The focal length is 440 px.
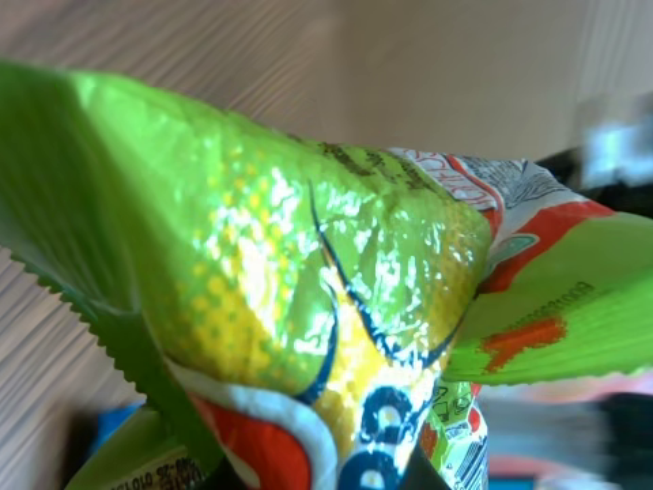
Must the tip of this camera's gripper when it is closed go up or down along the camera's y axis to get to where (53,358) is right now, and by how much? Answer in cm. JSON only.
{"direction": "down", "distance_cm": 2.4}

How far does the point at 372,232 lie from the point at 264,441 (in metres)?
0.034

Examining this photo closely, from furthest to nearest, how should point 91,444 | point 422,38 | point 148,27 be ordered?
point 422,38 > point 148,27 > point 91,444

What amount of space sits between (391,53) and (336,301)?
0.771 m

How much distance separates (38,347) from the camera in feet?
0.693

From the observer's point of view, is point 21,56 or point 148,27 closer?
point 21,56

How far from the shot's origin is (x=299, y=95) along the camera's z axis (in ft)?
1.781

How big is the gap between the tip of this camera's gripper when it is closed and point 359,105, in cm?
74.1

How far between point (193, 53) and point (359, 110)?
19.39 inches

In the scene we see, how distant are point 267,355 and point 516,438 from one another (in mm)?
495

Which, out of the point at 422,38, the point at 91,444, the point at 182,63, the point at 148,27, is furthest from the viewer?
the point at 422,38

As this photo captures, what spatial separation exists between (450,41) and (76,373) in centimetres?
72.9

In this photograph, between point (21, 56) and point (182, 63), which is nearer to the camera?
point (21, 56)

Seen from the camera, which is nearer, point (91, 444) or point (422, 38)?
point (91, 444)

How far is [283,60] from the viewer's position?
48.6cm

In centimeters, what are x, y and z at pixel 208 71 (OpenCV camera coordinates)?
(-9.3, -13.7, 34.5)

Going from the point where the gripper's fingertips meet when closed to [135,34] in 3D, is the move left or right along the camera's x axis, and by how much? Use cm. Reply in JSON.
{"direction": "left", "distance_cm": 11.3}

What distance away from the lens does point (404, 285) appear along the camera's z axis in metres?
0.072

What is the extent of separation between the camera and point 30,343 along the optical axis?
207mm

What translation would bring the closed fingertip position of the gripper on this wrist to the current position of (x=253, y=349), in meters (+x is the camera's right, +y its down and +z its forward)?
(-0.007, -0.021, -0.037)

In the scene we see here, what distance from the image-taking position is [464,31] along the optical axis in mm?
726

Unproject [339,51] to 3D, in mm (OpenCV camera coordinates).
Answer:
(20, -308, 702)

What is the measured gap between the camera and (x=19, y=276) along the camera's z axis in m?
0.200

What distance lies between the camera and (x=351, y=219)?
68 mm

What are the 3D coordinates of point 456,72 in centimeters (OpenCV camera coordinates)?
(21.8, -29.0, 74.6)

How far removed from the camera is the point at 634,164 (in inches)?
10.88

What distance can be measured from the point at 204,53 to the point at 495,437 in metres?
0.466
